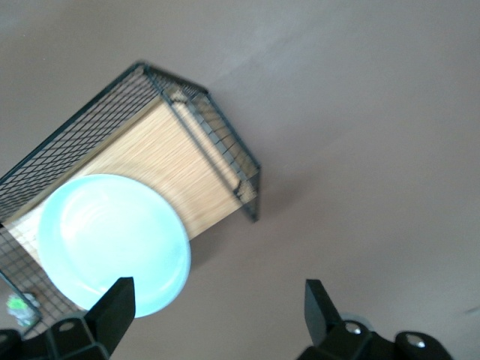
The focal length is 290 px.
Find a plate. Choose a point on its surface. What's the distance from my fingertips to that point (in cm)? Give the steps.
Where the fingertips would meet: pixel (222, 286), depth ≈ 16.4 cm
Plate: pixel (107, 228), depth ≈ 35.1 cm
Forward = object depth - fingertip depth = 35.1 - 16.4 = 18.7 cm
Right of the fingertips ≈ -15.3 cm
Down from the fingertips ≈ -0.2 cm
Total distance = √(forward² + right² + down²) = √(18.7² + (-15.3)² + (-0.2)²) = 24.2 cm
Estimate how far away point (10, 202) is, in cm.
35.5
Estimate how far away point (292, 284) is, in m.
0.531
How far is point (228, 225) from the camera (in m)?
0.513
